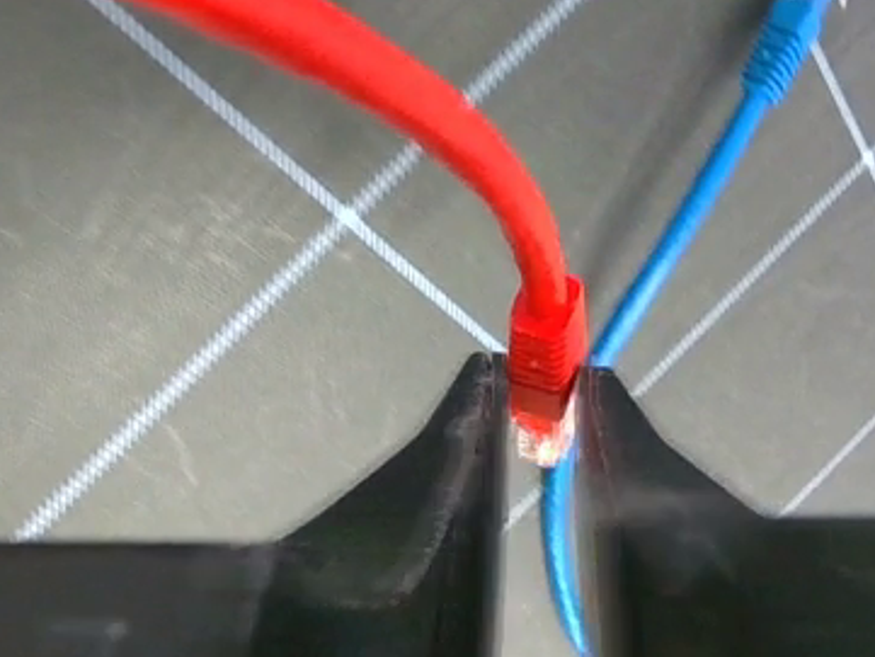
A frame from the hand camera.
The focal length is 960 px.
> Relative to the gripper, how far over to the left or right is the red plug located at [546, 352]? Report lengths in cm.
Right 0.1 cm.
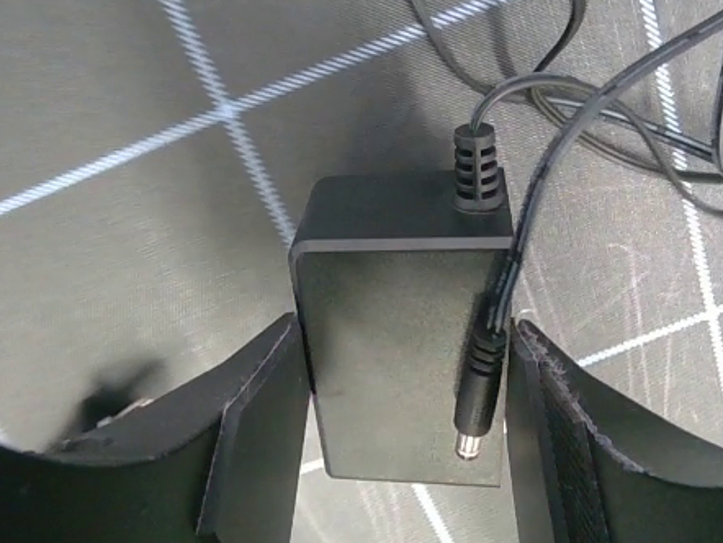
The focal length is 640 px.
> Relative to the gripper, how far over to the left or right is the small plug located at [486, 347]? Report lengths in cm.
Right 1.7 cm.
